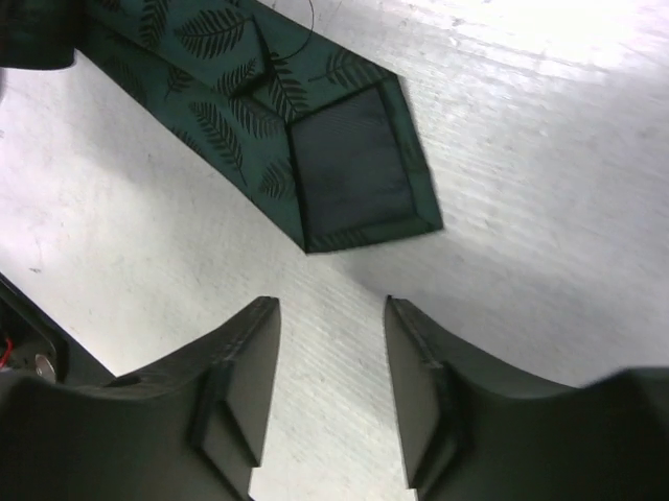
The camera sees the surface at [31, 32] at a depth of 176mm.
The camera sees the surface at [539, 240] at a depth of 132mm.
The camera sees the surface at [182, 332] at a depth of 248mm.
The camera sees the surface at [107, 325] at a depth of 294mm.
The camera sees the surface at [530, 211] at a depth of 131mm.
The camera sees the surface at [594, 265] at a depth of 126mm.
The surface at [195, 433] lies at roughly 64mm from the camera.
